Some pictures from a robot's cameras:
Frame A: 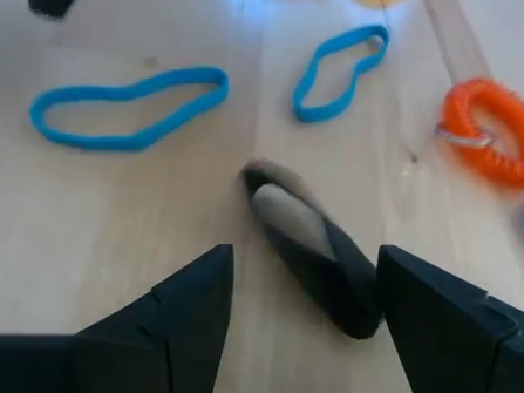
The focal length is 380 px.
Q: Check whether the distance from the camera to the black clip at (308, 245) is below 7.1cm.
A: No
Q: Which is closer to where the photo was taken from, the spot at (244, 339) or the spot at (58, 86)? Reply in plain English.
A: Depth-wise, of the spot at (244, 339) and the spot at (58, 86), the nearer is the spot at (244, 339).
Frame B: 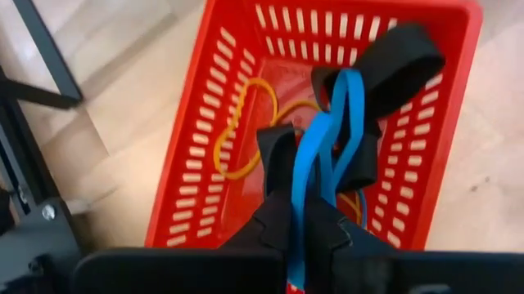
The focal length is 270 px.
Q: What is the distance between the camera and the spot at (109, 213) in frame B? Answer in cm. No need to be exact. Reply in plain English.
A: The spot at (109, 213) in frame B appears at a camera distance of 20cm.
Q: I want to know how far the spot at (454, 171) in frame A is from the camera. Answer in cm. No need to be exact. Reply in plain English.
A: From the lens, the spot at (454, 171) in frame A is about 15cm away.
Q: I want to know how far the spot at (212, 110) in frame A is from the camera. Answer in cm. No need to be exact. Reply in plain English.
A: From the lens, the spot at (212, 110) in frame A is about 16cm away.
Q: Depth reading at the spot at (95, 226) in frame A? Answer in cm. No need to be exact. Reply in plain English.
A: Relative to the camera, the spot at (95, 226) in frame A sits at a depth of 12cm.
